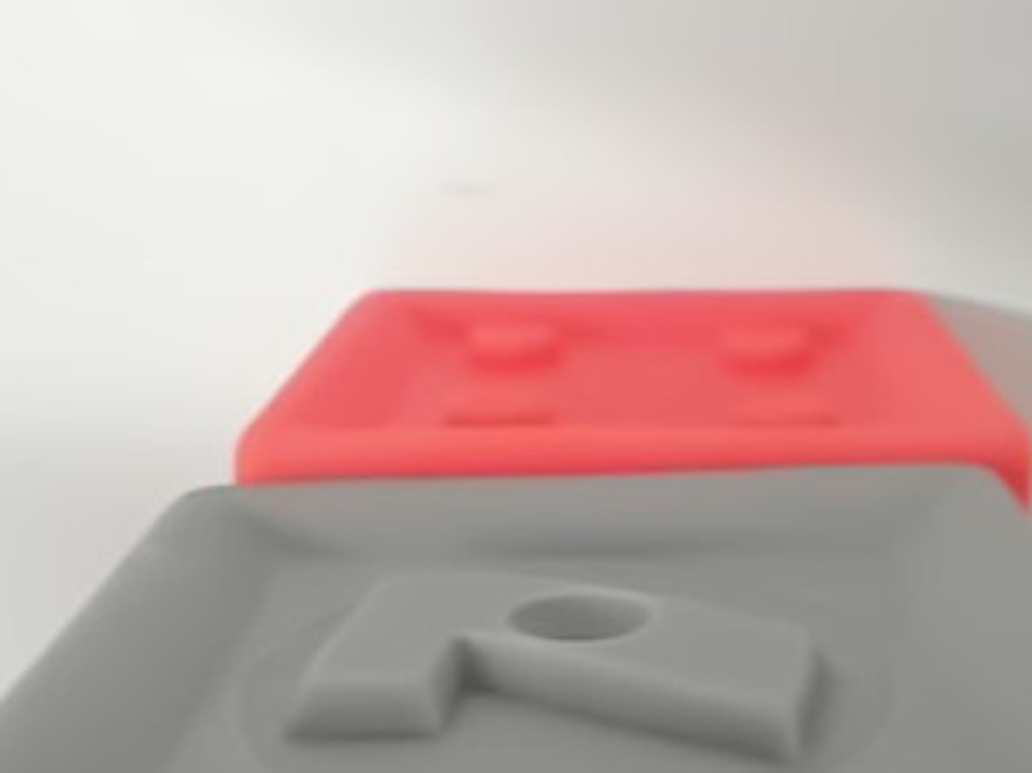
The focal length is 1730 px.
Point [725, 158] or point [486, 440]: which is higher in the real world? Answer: Point [486, 440].
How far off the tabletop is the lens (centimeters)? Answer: Approx. 16.1 cm.
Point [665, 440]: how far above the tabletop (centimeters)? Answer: Approx. 4.8 cm.
